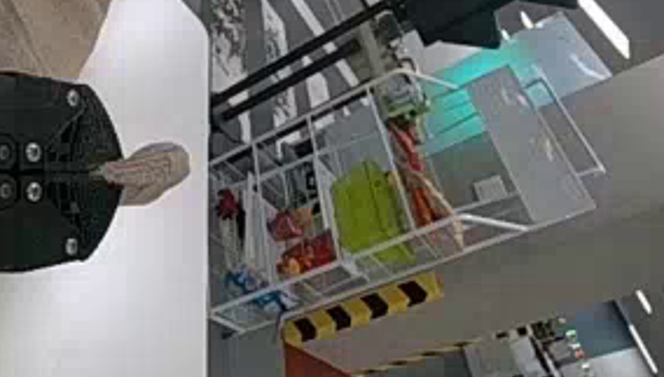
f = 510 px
### What distance separates the spot at pixel (347, 188) from the camera? Reply in plain English.
Looks like 1.90 metres.

### I'd like the distance from the camera to the spot at pixel (337, 366). Reply in plain English.
The depth is 2.90 metres.

### How far is the spot at pixel (447, 375) from me, looking through this camera? Reply in plain English.
5.34 metres or so.

### What is the depth value of the spot at pixel (197, 43)? Reply in plain English.
Approximately 1.01 metres.

### the depth at the spot at pixel (569, 136)? Reply in plain English.
It's about 2.29 metres away.

